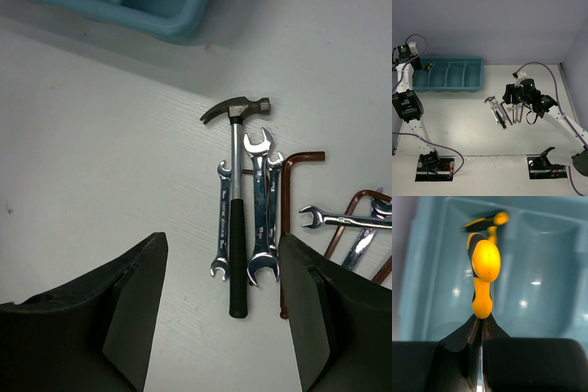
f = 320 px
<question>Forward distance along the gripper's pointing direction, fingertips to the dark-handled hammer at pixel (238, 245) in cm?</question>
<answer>10.4</answer>
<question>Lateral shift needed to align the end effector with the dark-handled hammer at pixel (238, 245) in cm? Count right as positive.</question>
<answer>1.9</answer>
